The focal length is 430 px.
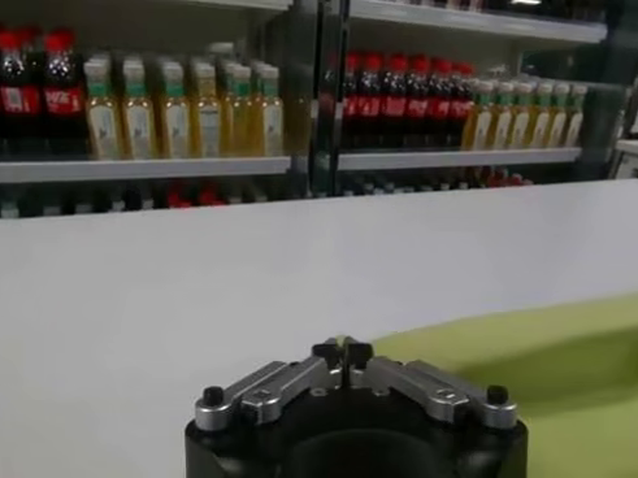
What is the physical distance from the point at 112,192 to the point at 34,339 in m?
0.94

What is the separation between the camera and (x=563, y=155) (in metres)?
1.35

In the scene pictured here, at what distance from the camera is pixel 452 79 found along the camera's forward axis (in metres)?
1.15

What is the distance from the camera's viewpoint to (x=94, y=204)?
1063 millimetres

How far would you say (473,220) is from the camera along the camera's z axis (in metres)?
0.53

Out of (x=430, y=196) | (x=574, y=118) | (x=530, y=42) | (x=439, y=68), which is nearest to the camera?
(x=430, y=196)

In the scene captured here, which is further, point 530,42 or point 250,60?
point 530,42

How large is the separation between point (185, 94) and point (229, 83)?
0.10m

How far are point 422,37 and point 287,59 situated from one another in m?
0.60

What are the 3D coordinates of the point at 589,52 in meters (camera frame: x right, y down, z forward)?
(0.836, -0.576, 1.330)

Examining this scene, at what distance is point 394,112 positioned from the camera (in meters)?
1.11

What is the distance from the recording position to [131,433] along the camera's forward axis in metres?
0.21

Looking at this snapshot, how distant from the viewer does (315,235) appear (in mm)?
444

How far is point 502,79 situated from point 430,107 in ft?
1.07

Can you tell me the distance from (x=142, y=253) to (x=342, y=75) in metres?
0.68

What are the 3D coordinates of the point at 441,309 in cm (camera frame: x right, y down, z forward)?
(9.6, 5.5, 33.6)

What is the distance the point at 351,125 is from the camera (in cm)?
108.4

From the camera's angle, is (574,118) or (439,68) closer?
(439,68)

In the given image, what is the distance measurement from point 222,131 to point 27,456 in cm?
85.9

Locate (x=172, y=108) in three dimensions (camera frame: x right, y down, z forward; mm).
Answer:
(-311, -276, 907)

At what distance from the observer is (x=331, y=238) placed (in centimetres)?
44.0

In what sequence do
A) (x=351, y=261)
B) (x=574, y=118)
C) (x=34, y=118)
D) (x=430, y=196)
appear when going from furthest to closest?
(x=574, y=118) > (x=34, y=118) > (x=430, y=196) > (x=351, y=261)

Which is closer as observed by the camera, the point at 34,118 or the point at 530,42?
the point at 34,118
